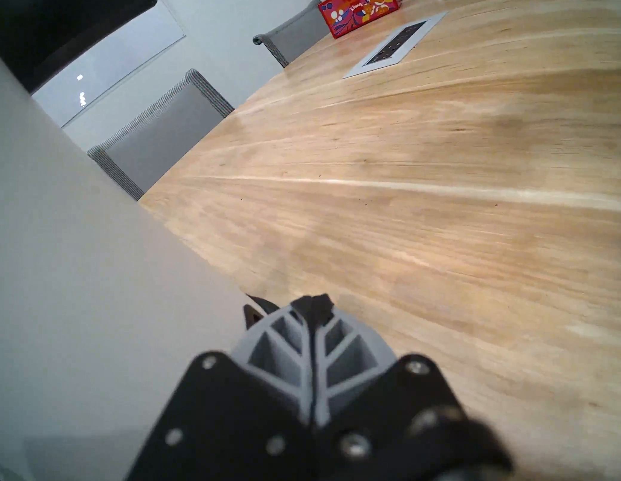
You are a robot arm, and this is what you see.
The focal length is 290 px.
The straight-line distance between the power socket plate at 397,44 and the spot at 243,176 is 374 mm.
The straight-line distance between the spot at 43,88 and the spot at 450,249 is 2737 mm.
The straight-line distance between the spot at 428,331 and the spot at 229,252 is 207 mm.
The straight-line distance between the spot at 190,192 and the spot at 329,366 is 490 mm.
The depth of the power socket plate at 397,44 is 483 mm.
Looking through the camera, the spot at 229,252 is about 291 mm away.
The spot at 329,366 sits 80 mm from the camera.
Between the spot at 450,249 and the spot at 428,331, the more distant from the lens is the spot at 450,249.
